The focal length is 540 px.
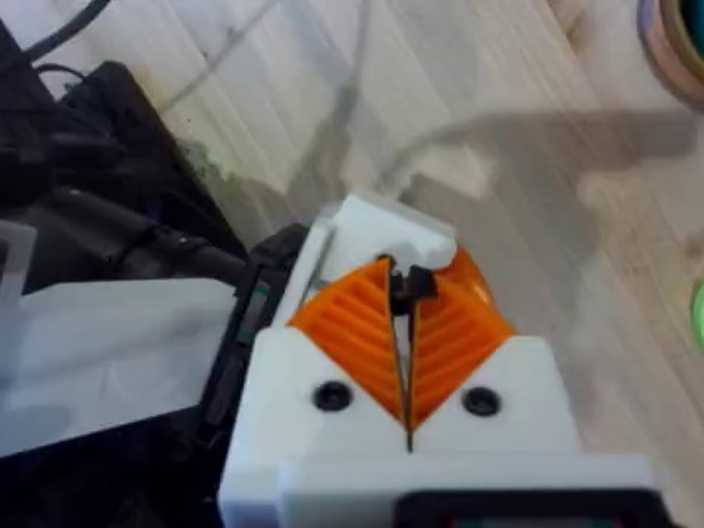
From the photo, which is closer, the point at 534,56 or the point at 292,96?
the point at 534,56

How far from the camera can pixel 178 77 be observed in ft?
1.40

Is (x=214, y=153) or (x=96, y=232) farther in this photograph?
(x=214, y=153)

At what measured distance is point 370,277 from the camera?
179 mm

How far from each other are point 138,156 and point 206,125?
0.188 ft

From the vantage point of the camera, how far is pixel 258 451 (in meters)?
0.12

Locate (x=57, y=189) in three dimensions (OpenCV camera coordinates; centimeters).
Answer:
(-14.4, -3.7, 27.6)

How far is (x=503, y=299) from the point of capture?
1.308ft

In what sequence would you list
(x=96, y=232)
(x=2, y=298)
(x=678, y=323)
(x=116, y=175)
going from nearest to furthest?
(x=2, y=298)
(x=96, y=232)
(x=116, y=175)
(x=678, y=323)

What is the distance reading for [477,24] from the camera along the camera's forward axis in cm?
36.0

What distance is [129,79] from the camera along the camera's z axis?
1.412 ft

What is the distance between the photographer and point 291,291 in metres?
0.23

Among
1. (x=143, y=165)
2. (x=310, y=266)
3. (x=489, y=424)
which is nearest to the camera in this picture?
(x=489, y=424)

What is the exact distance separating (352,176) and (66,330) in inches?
10.04

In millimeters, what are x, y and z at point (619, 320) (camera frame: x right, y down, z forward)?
(196, 42, 379)

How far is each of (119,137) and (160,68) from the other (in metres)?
0.06

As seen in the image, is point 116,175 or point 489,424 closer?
point 489,424

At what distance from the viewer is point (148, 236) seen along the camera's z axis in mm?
269

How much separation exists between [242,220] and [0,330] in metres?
0.27

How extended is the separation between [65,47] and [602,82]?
1.346 feet

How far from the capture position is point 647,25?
30.9 centimetres

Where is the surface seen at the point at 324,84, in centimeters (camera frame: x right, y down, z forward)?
(-2.0, -13.3, 39.7)

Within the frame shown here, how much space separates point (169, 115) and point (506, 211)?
27.3 centimetres
